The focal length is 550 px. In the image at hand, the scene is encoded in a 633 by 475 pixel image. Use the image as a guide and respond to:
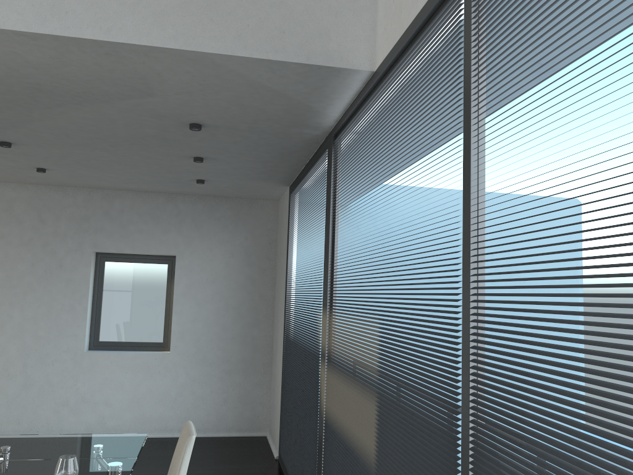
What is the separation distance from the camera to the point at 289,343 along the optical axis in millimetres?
5042

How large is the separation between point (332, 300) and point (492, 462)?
6.91ft

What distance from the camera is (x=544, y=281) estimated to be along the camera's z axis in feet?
4.06

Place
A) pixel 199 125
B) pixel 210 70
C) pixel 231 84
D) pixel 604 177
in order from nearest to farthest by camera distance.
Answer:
pixel 604 177
pixel 210 70
pixel 231 84
pixel 199 125

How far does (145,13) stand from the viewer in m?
2.52

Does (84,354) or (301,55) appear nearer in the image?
(301,55)

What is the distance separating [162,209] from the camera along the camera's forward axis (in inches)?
246

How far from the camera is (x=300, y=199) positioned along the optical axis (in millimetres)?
4881

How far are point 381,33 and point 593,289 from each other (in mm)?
1896

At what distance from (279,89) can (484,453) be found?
84.9 inches

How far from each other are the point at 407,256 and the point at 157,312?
4.75 m

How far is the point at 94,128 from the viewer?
3842 millimetres

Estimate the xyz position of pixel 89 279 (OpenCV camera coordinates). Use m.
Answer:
(-2.50, 0.47, 6.03)

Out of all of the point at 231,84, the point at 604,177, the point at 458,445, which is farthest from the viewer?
the point at 231,84

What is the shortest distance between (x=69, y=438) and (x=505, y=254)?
2.77 metres

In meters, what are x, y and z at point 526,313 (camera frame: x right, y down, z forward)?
(0.50, 0.18, 1.30)

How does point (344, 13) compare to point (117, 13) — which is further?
point (344, 13)

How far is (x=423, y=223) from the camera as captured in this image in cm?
204

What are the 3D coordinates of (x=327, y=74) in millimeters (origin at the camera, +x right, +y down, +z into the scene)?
(54, -820, 2761)

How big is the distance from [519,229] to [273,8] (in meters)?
1.82

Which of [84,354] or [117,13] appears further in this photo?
[84,354]

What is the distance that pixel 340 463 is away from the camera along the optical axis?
2.94 meters

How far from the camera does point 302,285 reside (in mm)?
4583
